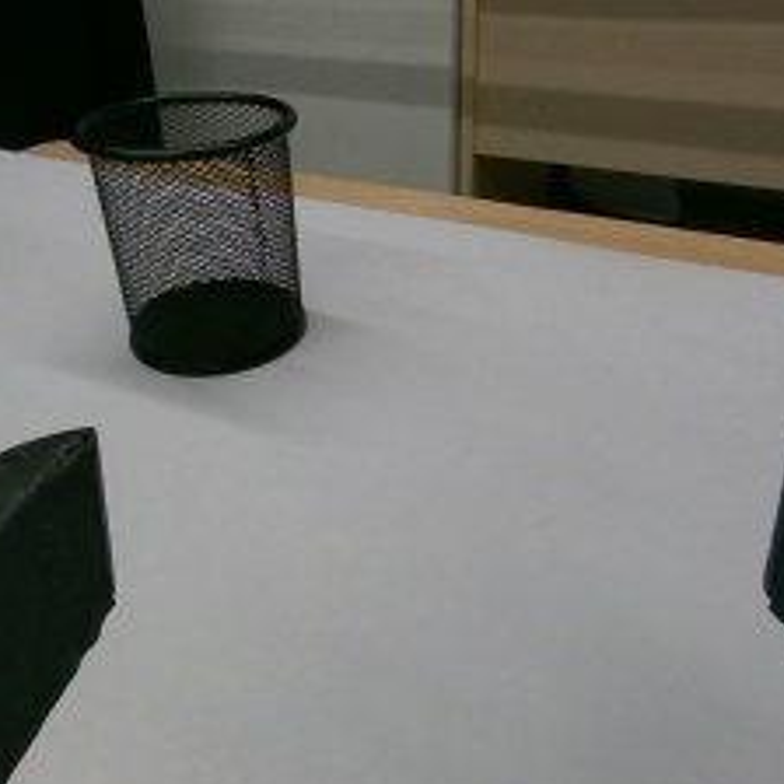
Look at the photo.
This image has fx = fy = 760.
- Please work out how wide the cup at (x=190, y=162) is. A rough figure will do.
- Approx. 74 mm.
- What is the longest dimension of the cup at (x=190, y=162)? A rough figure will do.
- Approx. 122 mm.
